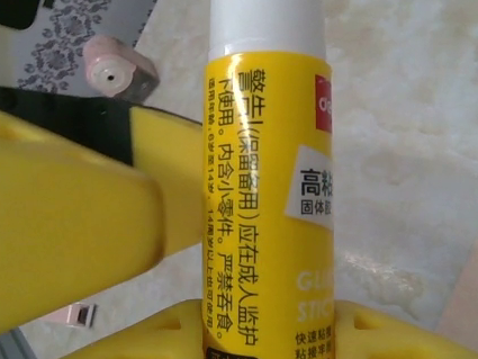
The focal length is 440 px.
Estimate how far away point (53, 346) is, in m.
0.537
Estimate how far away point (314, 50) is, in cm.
8.1
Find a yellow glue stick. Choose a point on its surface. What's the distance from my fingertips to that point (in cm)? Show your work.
Where the fingertips would meet: at (256, 327), depth ≈ 9.3 cm
Yellow glue stick: at (269, 347), depth ≈ 7.2 cm
Forward = object depth − fingertip depth = 7.2 − 9.3 = -2.1 cm
Right of the fingertips ≈ 0.2 cm
Down from the fingertips ≈ -0.5 cm
Straight-line distance = √(forward² + right² + down²) = √((-2.1)² + 0.2² + (-0.5)²) = 2.2 cm
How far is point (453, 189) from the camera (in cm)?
30.0
